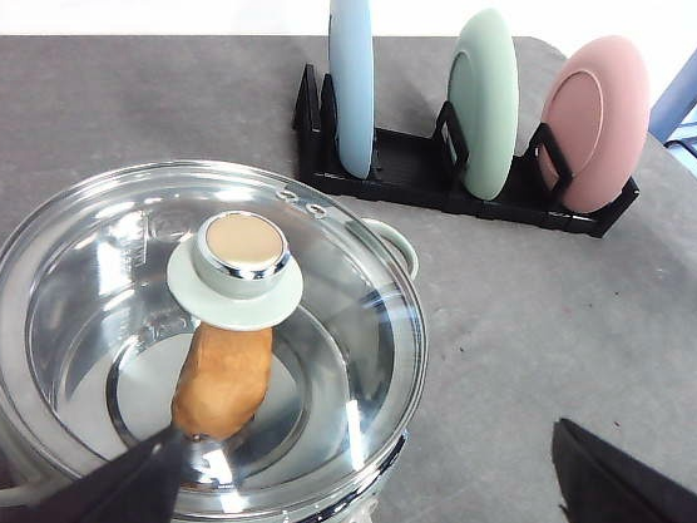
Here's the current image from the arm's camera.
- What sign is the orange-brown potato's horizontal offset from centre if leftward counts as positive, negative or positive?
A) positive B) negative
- A) positive
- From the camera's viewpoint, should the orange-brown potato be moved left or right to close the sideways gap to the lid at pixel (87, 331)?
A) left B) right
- A) left
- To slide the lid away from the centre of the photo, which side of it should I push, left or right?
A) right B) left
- A) right
